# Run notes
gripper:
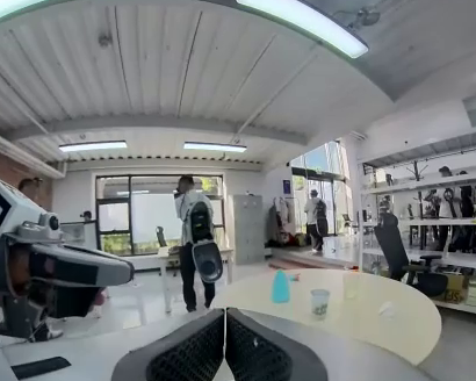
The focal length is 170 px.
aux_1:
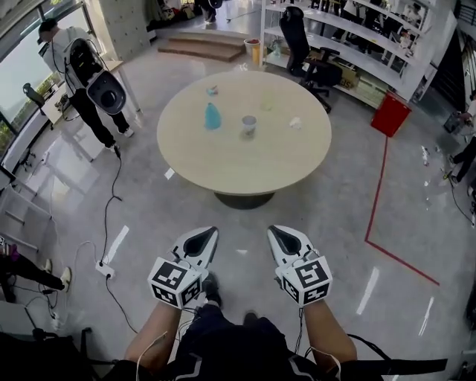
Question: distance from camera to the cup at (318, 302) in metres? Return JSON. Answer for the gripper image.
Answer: {"result_m": 0.51}

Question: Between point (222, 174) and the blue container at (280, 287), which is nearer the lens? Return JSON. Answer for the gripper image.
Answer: {"result": "blue container at (280, 287)"}

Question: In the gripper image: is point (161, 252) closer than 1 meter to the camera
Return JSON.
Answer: {"result": false}

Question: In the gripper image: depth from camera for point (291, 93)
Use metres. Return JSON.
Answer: {"result_m": 2.42}

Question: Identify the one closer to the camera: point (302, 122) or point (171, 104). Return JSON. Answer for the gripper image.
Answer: {"result": "point (171, 104)"}

